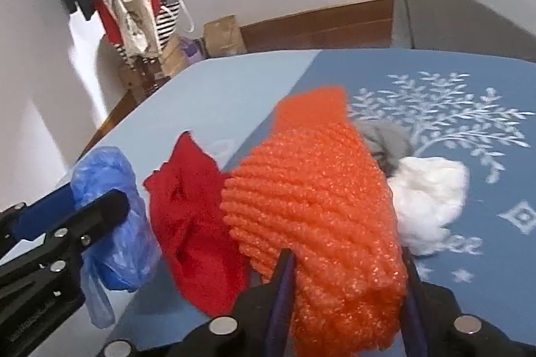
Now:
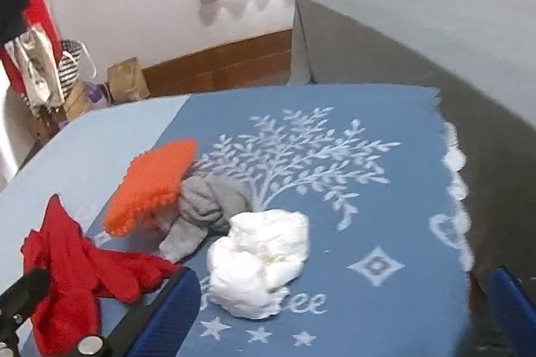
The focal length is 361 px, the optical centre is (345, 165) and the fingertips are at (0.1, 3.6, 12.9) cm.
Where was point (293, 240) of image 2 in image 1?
[456, 186]
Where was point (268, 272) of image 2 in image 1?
[437, 211]
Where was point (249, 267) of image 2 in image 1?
[425, 204]
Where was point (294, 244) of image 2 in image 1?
[456, 189]
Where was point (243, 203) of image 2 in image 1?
[407, 149]
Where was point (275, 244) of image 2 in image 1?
[441, 187]
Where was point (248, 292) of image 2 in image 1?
[422, 227]
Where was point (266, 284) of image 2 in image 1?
[437, 221]
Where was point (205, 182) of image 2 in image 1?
[373, 126]
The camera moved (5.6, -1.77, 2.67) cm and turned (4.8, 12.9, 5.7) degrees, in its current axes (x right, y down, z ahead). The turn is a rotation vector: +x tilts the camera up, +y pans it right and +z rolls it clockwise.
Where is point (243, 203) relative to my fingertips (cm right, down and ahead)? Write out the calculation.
Match in image 1: (407, 149)
Lens distortion: small
Without the rotation = (407, 149) rotated by (-4.8, -12.9, -5.7) degrees = (325, 177)
Disparity in x = 325 - 243 = 82 px
Pixels from centre = 325 - 345 = -20 px
Depth = (focal length * move right - pixels from centre * move ahead) / disparity = (361 * 5.6 - (-20) * 2.67) / 82 = (2021.6 - (-53.4)) / 82 = 2075 / 82 = 25.3 cm
Right of the camera: about -7.3 cm
Down from the camera: about 2.8 cm
Offset = (right, down, depth) - fingertips = (-7.3, 2.8, 25.3) - (0.1, 3.6, 12.9) = (-7.4, -0.8, 12.4) cm
Between the fingers? no
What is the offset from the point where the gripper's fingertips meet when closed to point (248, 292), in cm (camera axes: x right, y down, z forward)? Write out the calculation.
Match in image 1: (422, 227)
Lens distortion: too large to triangulate
Estimated depth: about 18.2 cm
Right of the camera: about -5.3 cm
Down from the camera: about 6.9 cm
Offset = (right, down, depth) - fingertips = (-5.3, 6.9, 18.2) - (0.1, 3.6, 12.9) = (-5.4, 3.3, 5.3) cm
Between the fingers? no
